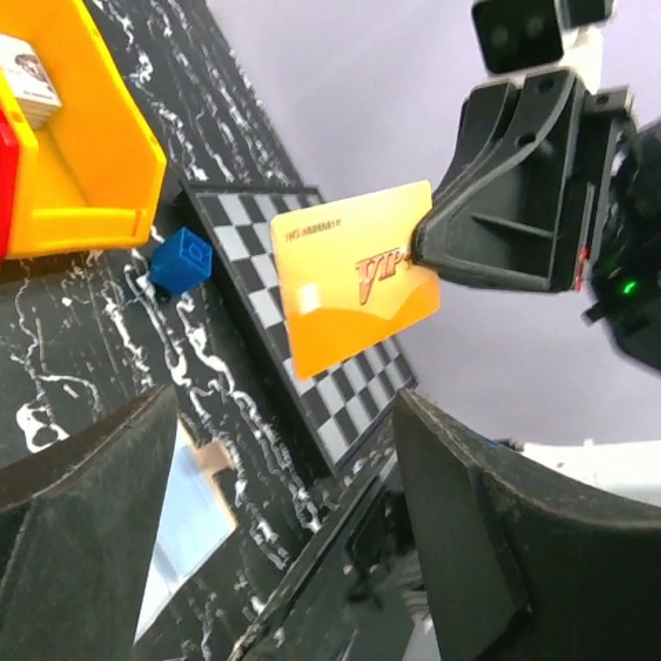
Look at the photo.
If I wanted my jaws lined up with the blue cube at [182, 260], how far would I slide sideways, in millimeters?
left: 82 mm

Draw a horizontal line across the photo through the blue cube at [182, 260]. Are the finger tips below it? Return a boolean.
true

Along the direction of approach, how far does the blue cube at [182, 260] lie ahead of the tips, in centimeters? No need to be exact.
23 cm

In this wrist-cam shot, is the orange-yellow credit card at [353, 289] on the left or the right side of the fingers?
right

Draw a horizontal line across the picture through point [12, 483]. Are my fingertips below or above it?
above

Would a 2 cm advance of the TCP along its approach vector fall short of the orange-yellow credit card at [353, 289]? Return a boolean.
true

